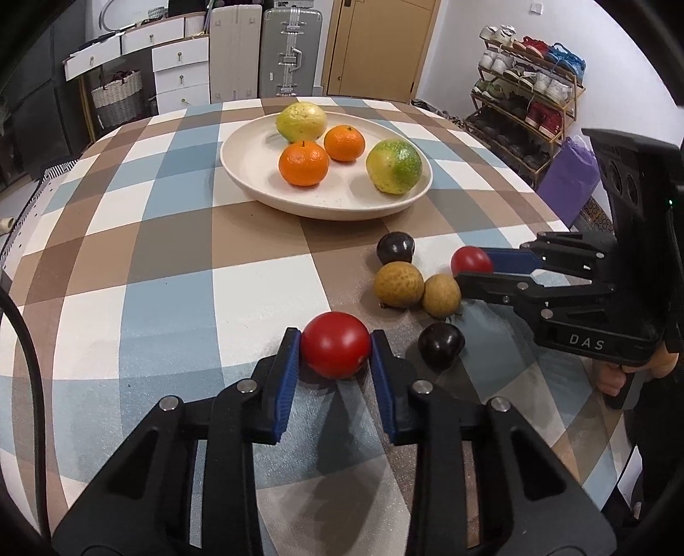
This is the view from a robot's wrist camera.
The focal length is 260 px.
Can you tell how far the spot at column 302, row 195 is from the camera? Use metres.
0.228 metres, roughly.

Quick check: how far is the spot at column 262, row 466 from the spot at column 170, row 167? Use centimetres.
Estimated: 30.0 centimetres.

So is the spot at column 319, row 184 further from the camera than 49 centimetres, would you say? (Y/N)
N.

